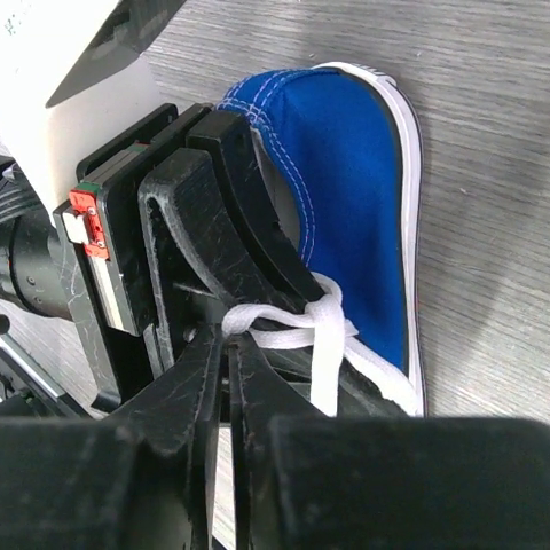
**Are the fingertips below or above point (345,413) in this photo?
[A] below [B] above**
[B]

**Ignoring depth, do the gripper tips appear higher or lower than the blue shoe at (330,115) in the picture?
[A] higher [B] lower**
[B]

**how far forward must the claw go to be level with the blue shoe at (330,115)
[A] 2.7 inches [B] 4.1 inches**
[A]

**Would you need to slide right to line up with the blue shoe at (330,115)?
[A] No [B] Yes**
[B]

